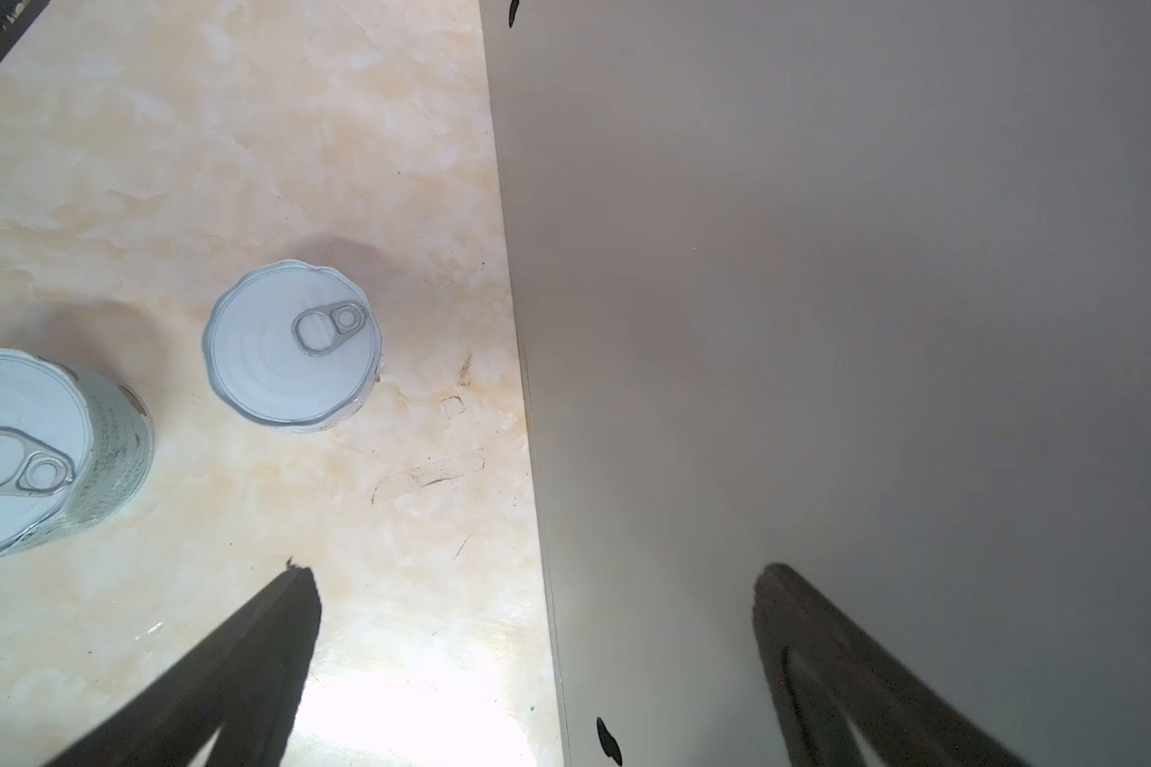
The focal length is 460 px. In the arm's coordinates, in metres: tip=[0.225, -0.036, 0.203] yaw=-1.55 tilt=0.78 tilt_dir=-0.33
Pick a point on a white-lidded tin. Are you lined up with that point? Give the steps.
White-lidded tin: at (5, 445)
Going straight down, the gripper lands at: (421, 511)
Error right in the image ≈ -0.161 m
Error up in the image ≈ 0.032 m
Image right, in the arm's axes = (cos(yaw), sin(yaw)) = (cos(-1.55), sin(-1.55)) = (0.021, -1.000)
Image up, in the arm's axes = (-sin(yaw), cos(yaw)) = (1.000, 0.021)
Move = error right × image right + error up × image up = -0.161 × (0.021, -1.000) + 0.032 × (1.000, 0.021) = (0.029, 0.162) m
Target = tip + move = (0.225, -0.036) + (0.029, 0.162) = (0.254, 0.126) m
Distance to move = √(0.029² + 0.162²) = 0.165 m
Lined up (within 0.02 m)? 0.165 ≥ 0.02, so no
